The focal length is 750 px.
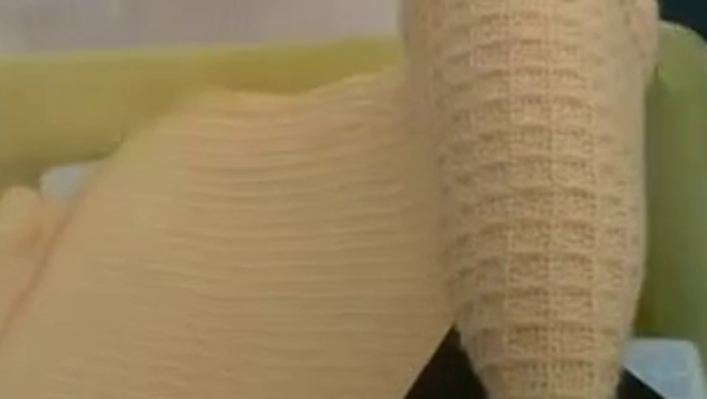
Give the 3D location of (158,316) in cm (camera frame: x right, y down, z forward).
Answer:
(-3.8, 2.4, 15.5)

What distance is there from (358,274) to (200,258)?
36mm

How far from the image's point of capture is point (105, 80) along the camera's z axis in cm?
19.4

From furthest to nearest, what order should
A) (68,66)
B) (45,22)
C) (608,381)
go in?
(45,22) > (68,66) > (608,381)

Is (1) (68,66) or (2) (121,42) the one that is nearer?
(1) (68,66)

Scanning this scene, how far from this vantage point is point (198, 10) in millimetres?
257

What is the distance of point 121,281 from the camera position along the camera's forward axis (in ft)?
0.529

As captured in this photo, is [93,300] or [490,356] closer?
[490,356]

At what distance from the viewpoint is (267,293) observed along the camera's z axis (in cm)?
14.8

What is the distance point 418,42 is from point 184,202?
83 millimetres

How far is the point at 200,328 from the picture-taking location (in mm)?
151

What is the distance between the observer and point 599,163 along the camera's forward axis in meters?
0.082

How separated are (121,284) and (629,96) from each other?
0.112 m

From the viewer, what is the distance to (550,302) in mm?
76

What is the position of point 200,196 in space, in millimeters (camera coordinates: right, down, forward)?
(-31, -1, 163)

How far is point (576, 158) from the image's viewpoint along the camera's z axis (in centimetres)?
8.1

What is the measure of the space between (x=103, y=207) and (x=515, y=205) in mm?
116

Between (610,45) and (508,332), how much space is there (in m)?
0.039

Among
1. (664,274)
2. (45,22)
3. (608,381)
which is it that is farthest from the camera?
(45,22)

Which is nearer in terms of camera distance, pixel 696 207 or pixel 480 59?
pixel 480 59

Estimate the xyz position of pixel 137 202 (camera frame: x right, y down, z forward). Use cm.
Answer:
(-4.5, 0.1, 16.8)

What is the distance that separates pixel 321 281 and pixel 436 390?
6.5 cm

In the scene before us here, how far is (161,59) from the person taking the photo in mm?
190
